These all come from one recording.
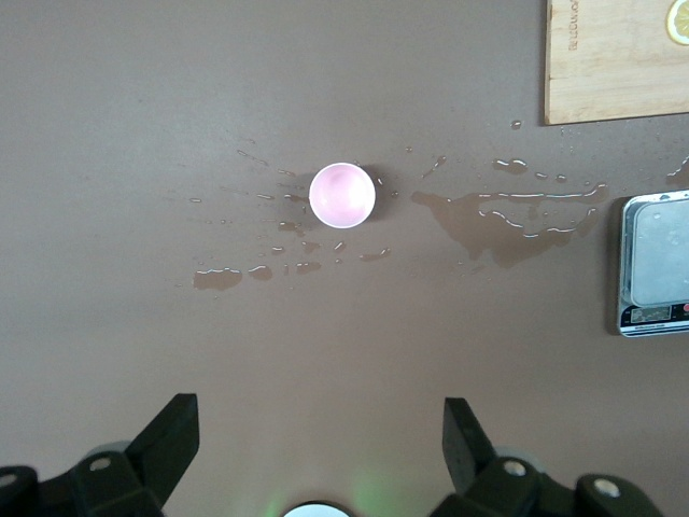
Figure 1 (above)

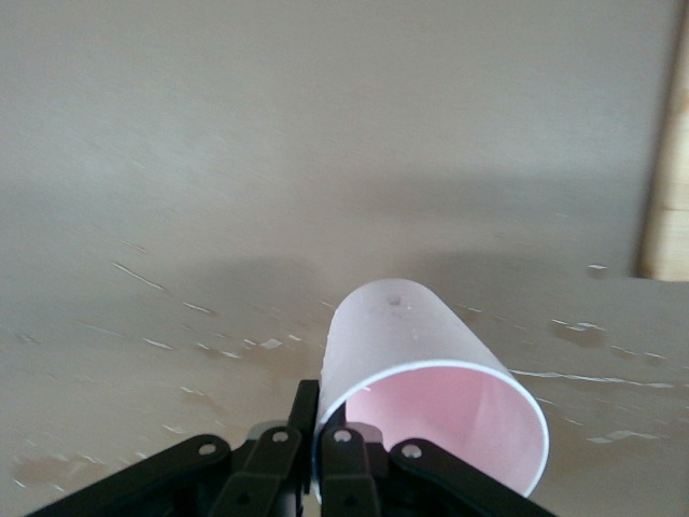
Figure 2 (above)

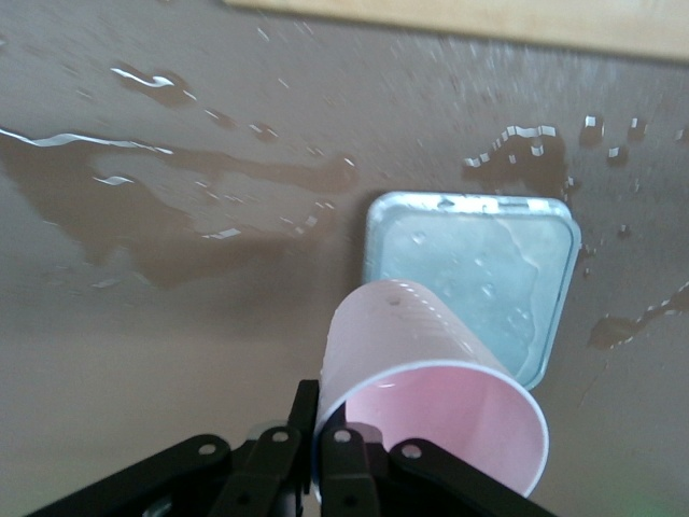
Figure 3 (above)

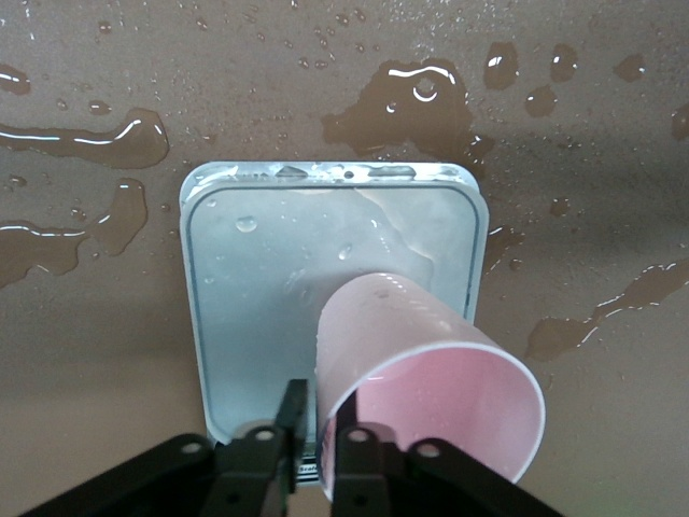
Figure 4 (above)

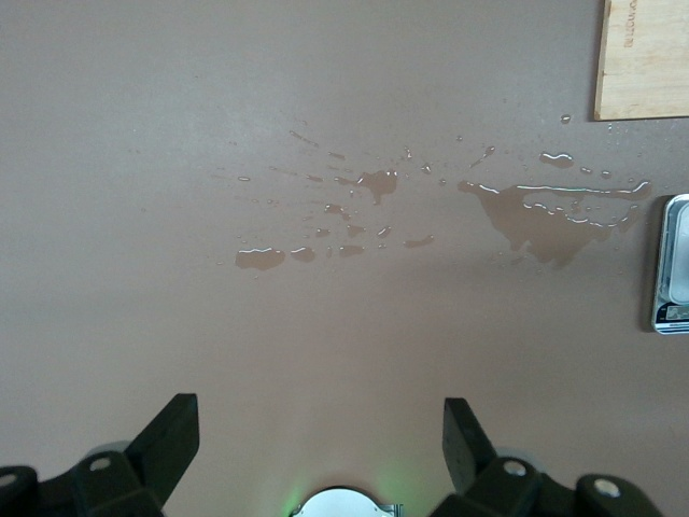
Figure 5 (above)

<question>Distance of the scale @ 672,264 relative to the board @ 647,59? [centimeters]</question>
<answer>roughly 26.9cm</answer>
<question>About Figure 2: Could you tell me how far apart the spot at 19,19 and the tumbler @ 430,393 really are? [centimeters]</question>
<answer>I'd say 33.9cm.</answer>
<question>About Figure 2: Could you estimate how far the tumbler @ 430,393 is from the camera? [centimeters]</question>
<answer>I'd estimate 19.0cm.</answer>
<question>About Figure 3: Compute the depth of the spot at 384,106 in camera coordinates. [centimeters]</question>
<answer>That's 27.7cm.</answer>
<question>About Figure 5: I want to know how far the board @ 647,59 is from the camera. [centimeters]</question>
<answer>Close to 52.2cm.</answer>
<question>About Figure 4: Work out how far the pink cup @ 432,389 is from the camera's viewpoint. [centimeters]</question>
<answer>The depth is 19.7cm.</answer>
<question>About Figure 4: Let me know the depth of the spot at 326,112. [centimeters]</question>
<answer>Maybe 20.6cm.</answer>
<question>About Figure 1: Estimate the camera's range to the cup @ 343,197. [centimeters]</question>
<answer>55.6cm, roughly.</answer>
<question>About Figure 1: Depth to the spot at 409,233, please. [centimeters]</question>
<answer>I'd say 58.4cm.</answer>
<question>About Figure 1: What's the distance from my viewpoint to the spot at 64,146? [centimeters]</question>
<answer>That's 56.1cm.</answer>
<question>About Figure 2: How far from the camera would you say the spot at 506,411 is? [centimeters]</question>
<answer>Close to 14.9cm.</answer>
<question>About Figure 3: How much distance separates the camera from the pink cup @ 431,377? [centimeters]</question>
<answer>Around 19.4cm.</answer>
